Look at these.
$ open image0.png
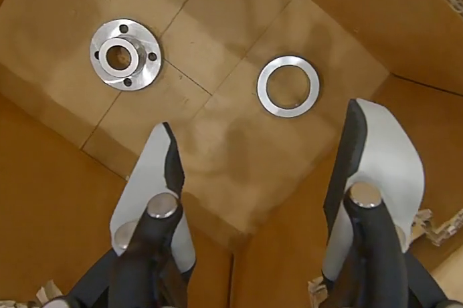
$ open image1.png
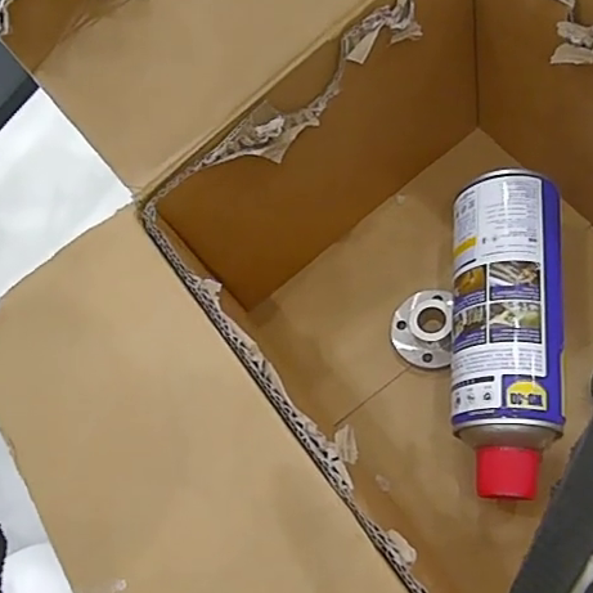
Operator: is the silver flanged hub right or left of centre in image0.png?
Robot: left
